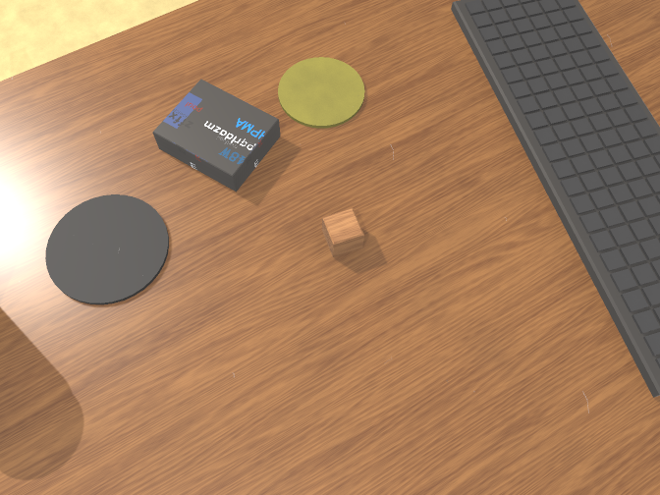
| camera-to-box @ 217,135 distance | 22.4 in |
| lens-to-coaster @ 107,249 distance | 21.4 in |
| true distance the spot at 253,133 to the block @ 343,232 | 5.1 in |
| Euclidean distance the box @ 217,135 to the coaster @ 107,249 | 5.5 in |
| est. distance the spot at 615,66 to the spot at 555,235 | 7.9 in |
| the spot at 577,56 camera depth | 24.7 in |
| nearer the camera, the block @ 343,232 or the spot at 615,66 | the block @ 343,232 |
| depth of the spot at 253,133 | 22.4 in |
